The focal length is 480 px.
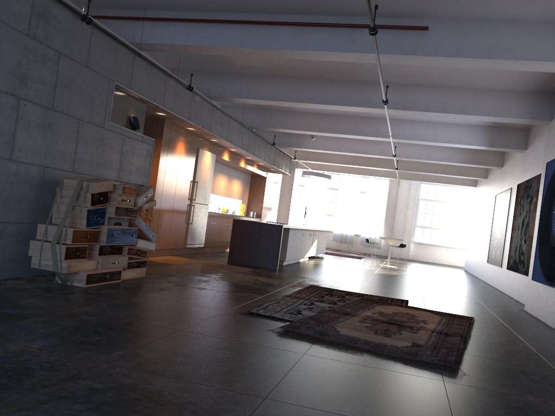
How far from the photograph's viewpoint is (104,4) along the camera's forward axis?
286 inches

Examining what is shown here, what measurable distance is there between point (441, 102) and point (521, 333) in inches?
184

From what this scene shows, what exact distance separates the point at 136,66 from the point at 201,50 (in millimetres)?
1039

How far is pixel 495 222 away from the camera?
46.6 feet

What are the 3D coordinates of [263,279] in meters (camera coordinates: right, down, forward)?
(-0.60, 1.06, 8.29)

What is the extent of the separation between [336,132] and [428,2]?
21.5 ft

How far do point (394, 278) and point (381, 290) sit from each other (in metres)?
3.00

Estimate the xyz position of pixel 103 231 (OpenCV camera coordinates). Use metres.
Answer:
(-2.41, 0.16, 5.94)

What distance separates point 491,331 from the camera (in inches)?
242

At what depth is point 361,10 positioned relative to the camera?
21.0ft

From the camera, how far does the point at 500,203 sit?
13.8 metres

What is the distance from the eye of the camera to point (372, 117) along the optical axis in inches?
482

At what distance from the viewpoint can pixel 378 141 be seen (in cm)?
1510

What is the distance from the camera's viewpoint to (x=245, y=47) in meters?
6.94

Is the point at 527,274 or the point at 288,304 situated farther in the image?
the point at 527,274

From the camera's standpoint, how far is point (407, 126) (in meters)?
12.1

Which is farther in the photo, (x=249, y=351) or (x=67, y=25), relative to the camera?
(x=67, y=25)

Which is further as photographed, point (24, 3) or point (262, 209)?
point (262, 209)

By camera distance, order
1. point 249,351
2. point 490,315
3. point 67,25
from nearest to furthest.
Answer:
point 249,351
point 67,25
point 490,315

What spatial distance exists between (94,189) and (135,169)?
209 centimetres

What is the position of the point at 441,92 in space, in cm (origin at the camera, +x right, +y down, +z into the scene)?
(272, -239, 910)

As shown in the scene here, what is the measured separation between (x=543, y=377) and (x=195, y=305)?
11.5 feet

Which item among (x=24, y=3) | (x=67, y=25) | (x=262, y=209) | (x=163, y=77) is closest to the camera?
(x=24, y=3)
